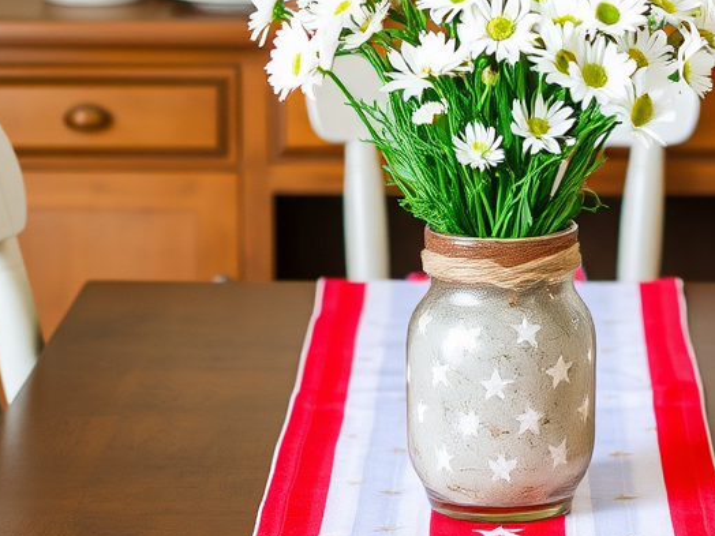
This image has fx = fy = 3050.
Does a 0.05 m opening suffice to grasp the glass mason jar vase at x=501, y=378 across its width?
no
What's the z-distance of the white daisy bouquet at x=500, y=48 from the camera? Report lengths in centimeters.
185.3 cm
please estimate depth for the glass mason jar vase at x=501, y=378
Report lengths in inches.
77.1 in
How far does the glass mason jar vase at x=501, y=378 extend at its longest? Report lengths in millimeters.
184 mm
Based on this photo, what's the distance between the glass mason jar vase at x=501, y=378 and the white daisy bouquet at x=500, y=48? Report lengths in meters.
0.223 m
